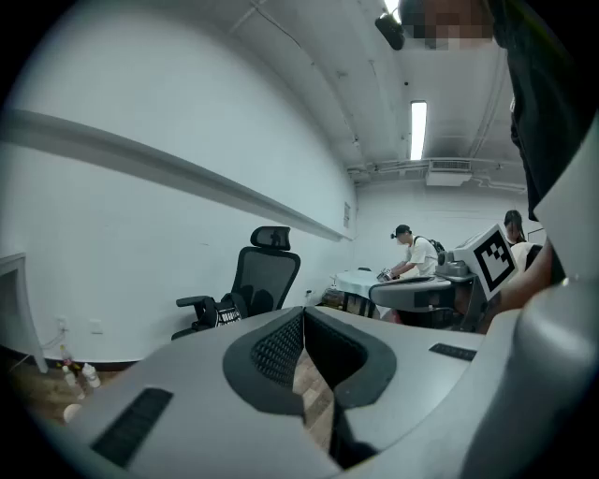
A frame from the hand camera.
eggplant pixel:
Eggplant not found.
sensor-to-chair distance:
89.7 cm.
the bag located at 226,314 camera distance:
65.6 cm.
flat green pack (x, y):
Flat green pack not found.
